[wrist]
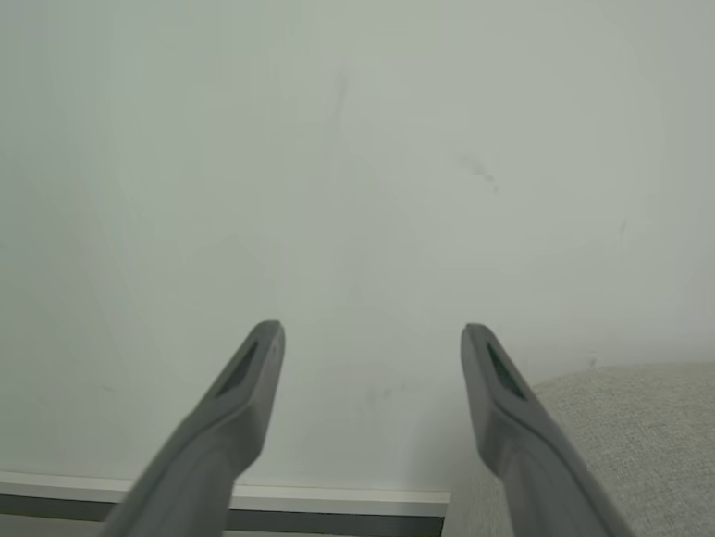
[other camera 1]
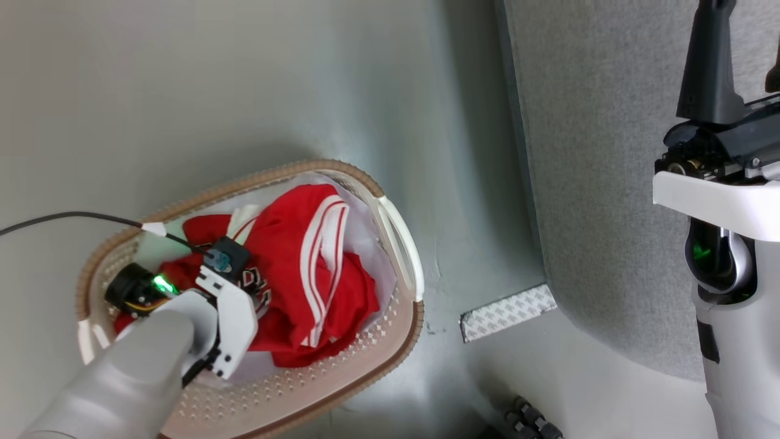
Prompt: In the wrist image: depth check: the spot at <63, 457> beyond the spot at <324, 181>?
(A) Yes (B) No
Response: A

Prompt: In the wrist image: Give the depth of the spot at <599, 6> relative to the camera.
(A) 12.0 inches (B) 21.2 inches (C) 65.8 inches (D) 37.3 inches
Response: A

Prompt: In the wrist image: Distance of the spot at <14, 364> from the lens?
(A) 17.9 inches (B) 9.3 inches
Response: A

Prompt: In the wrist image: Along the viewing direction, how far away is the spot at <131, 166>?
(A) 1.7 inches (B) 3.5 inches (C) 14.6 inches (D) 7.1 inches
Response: C

